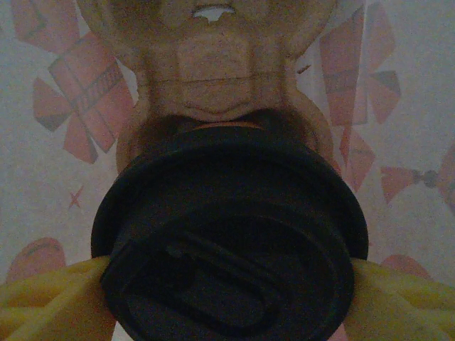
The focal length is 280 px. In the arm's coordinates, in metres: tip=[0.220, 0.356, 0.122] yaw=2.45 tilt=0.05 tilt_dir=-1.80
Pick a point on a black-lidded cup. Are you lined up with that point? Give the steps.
Black-lidded cup: pixel (227, 234)
Spot straight below the gripper: (230, 270)
Gap right in the picture: about 0.000 m
Gap up in the picture: about 0.028 m
Picture right, in the arm's axes = (cos(yaw), sin(yaw)) = (cos(2.45), sin(2.45)) = (-0.770, 0.638)
Picture up, in the arm's axes = (-sin(yaw), cos(yaw)) = (-0.638, -0.770)
Move = gap right * picture right + gap up * picture up = 0.000 * (-0.770, 0.638) + 0.028 * (-0.638, -0.770) = (-0.018, -0.022) m
New position = tip + move = (0.220, 0.356) + (-0.018, -0.022) = (0.202, 0.334) m
Length of the move = sqrt((-0.018)^2 + (-0.022)^2) = 0.028 m
Lined up (within 0.02 m)? 0.028 >= 0.02, so no
